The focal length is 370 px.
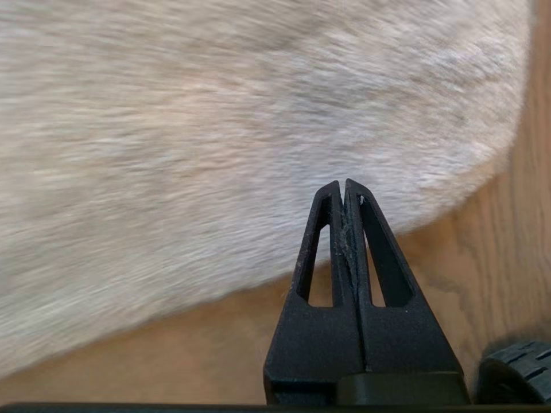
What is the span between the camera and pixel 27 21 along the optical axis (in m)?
0.167

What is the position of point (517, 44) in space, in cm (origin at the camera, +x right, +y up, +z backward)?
(15.7, 10.6, -22.7)

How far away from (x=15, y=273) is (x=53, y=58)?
12.1cm

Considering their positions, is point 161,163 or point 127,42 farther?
point 161,163

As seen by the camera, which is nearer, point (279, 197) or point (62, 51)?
point (62, 51)

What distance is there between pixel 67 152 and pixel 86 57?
0.048 metres

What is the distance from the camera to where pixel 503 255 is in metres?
0.342

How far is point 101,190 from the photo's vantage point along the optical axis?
0.679ft

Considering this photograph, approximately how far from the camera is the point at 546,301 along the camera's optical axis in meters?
0.395

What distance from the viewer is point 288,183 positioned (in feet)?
0.736

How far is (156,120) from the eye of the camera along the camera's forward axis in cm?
19.5

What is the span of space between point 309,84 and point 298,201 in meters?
0.070

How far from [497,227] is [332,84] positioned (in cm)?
22.8

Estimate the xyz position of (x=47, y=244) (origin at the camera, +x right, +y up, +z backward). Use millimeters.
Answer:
(-125, -21, -215)

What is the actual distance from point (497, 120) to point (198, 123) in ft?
0.682

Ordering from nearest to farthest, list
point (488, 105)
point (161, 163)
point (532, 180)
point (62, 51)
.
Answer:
point (62, 51)
point (161, 163)
point (488, 105)
point (532, 180)

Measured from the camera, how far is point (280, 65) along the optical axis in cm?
19.6

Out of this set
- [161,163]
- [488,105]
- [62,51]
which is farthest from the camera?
[488,105]

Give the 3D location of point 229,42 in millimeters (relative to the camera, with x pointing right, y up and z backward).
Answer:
(-22, 80, -186)

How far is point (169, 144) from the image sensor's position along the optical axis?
202 millimetres

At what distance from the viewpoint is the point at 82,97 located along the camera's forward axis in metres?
0.184

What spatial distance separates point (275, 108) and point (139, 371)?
0.706 feet

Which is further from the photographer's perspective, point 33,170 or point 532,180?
point 532,180
